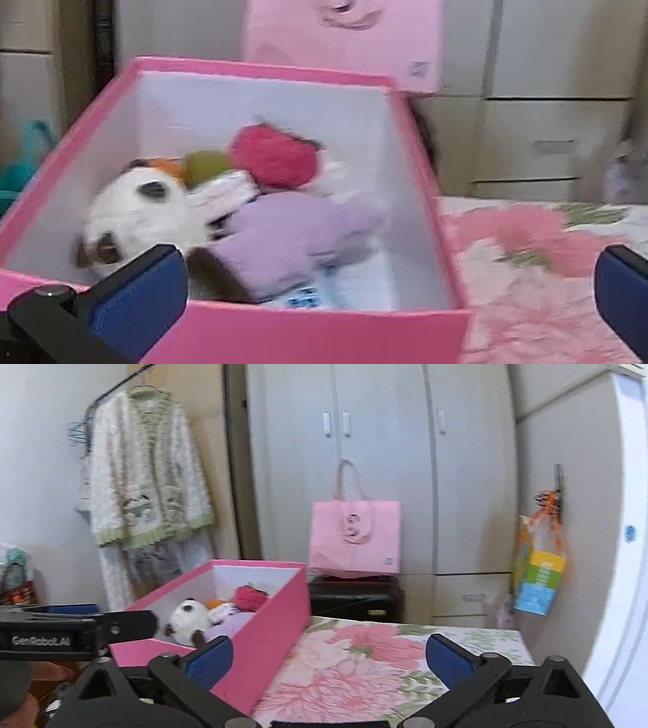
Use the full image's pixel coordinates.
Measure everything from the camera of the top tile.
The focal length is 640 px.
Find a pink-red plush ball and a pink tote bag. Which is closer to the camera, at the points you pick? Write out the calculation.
Pink-red plush ball: at (271, 157), depth ~ 42.4 cm
Pink tote bag: at (348, 12), depth ~ 101.4 cm
Compare the depths: 42.4 < 101.4
Closer to the camera: pink-red plush ball
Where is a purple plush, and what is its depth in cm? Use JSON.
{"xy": [300, 238], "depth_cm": 37.3}
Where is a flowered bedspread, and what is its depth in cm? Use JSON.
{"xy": [540, 285], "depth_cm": 43.4}
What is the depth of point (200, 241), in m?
0.35
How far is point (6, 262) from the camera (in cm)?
23.7
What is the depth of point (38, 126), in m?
0.94
